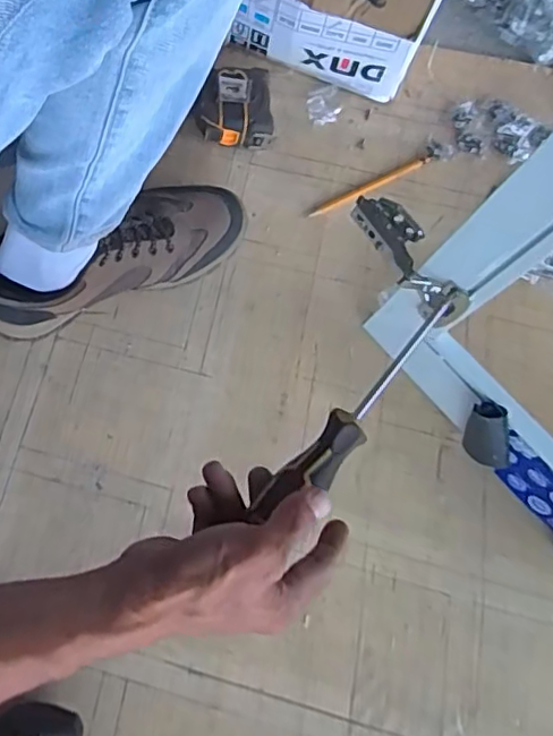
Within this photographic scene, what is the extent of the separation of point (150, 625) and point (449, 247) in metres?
0.30

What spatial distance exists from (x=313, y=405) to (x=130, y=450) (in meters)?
0.17

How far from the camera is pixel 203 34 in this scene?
31.6 cm

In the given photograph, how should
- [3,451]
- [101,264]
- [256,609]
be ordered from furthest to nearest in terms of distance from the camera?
[3,451] → [101,264] → [256,609]

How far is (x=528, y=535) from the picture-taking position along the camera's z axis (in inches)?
24.17

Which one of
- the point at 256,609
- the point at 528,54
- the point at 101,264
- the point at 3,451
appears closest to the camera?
the point at 256,609

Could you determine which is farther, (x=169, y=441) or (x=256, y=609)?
(x=169, y=441)

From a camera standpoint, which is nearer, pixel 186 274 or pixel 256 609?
pixel 256 609

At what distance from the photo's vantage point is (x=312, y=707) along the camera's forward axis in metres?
0.57

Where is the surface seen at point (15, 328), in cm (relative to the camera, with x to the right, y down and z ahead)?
(-23.3, -3.7, 55.0)

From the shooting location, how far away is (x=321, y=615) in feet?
1.91

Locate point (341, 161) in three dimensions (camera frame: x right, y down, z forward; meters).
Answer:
(0.066, -0.221, 0.664)

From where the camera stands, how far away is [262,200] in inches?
25.34

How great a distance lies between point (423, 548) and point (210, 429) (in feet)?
0.64

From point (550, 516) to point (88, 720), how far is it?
393 millimetres

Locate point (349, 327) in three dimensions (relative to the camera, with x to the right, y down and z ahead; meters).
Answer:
(0.063, -0.046, 0.631)

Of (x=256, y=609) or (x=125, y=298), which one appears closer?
(x=256, y=609)

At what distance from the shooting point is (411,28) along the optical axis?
52.4cm

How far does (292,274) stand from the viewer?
63.3cm

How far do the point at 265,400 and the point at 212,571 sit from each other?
0.866 ft

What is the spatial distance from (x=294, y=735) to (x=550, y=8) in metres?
0.74

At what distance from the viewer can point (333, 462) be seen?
0.43 metres

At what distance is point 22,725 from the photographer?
0.48 meters
